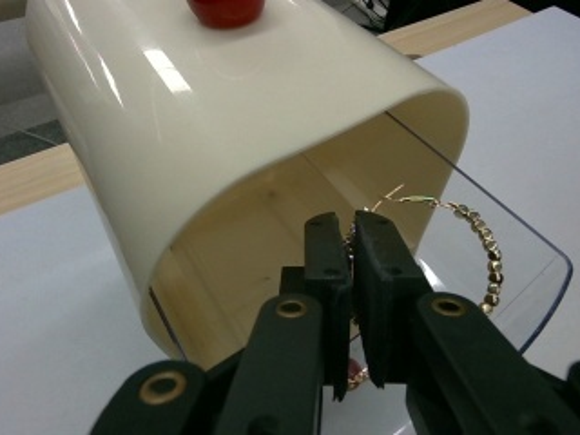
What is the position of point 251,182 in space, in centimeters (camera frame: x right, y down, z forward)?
(-3.2, -3.0, 33.5)

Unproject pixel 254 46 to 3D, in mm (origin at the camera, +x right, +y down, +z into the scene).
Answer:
(-11, -52, 120)

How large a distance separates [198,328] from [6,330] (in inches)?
5.65

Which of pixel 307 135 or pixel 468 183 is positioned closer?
pixel 307 135

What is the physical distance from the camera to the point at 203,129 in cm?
10.1

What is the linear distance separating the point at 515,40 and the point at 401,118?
1.508 feet

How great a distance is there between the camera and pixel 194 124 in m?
0.10

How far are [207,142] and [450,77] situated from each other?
44.8 centimetres

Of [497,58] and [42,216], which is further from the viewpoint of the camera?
[497,58]

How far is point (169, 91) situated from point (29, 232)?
0.31 m

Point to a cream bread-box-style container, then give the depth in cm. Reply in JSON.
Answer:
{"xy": [202, 144], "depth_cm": 9.8}

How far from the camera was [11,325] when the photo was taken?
11.73 inches

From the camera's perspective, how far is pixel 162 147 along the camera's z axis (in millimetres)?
102

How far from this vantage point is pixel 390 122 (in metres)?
0.17

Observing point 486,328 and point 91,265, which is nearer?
point 486,328

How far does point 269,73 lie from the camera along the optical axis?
0.368 feet

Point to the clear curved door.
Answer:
(508,272)

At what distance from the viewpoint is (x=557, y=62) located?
46.8 centimetres

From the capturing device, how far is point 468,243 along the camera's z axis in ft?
1.06

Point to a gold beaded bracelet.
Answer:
(477, 249)
